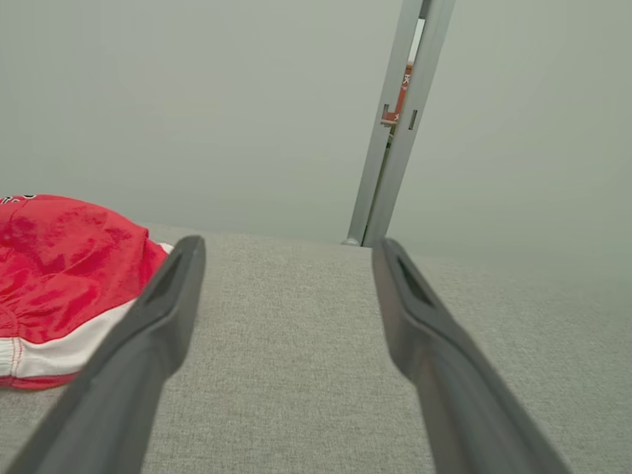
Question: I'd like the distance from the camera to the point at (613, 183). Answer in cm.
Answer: 84.0 cm

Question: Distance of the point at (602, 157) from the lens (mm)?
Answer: 814 mm

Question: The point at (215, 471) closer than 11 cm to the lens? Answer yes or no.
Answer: no

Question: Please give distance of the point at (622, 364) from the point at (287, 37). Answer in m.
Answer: 0.604 m

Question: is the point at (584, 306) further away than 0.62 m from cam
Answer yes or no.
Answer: no

